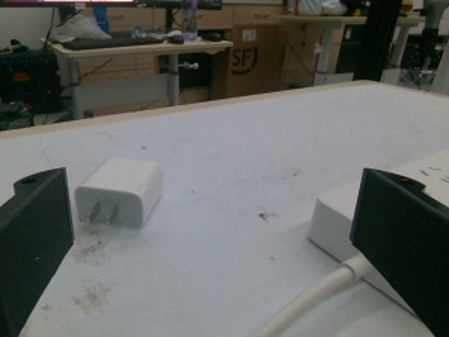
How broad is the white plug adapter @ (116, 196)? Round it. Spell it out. six centimetres
